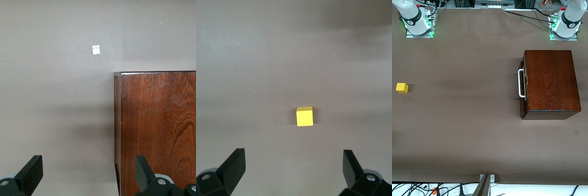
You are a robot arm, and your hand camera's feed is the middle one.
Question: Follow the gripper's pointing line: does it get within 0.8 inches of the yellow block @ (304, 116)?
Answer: No.

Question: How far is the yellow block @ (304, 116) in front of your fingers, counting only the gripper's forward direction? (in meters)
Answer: 0.34

